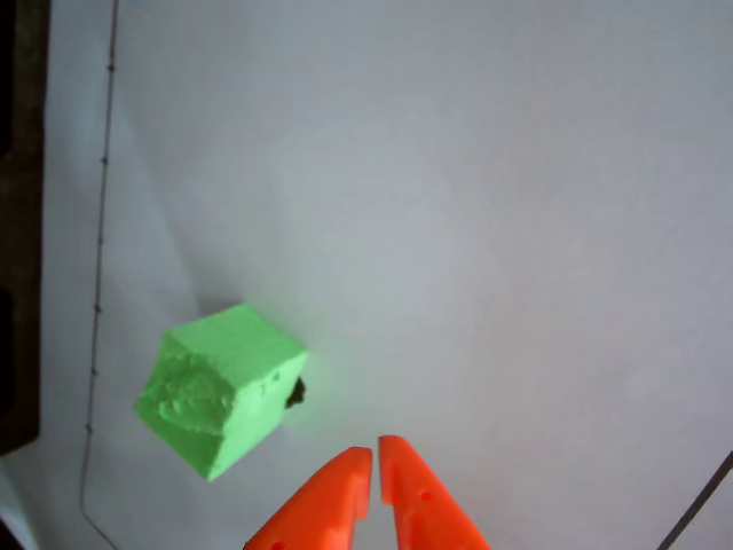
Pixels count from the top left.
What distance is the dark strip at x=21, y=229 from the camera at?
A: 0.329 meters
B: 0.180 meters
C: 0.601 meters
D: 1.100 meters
B
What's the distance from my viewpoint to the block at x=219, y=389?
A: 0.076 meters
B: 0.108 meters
B
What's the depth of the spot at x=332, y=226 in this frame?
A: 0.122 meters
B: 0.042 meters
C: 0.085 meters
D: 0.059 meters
A
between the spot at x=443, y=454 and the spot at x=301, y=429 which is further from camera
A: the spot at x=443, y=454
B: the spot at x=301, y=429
B
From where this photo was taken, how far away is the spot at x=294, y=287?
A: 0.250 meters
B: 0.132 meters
B
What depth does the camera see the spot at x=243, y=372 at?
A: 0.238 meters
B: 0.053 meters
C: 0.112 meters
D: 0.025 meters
C
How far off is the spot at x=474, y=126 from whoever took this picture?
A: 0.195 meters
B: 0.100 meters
B
